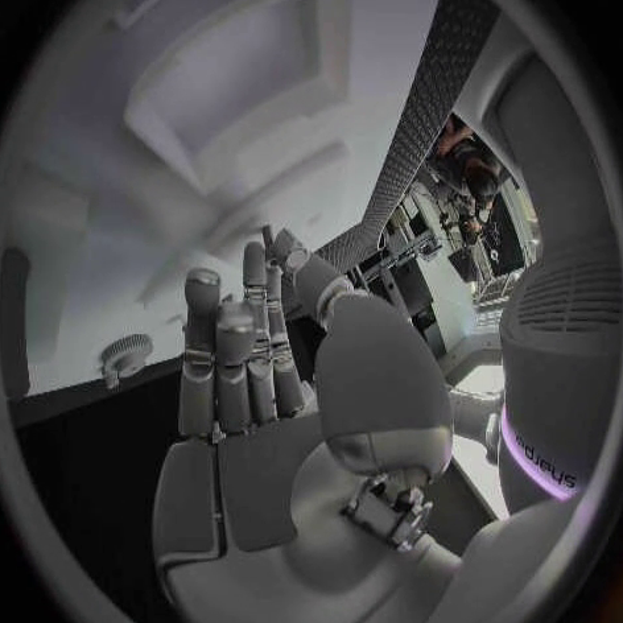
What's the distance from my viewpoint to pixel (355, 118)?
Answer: 0.080 meters
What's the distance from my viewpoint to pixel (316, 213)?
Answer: 0.157 meters
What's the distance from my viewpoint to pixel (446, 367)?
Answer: 2.575 meters
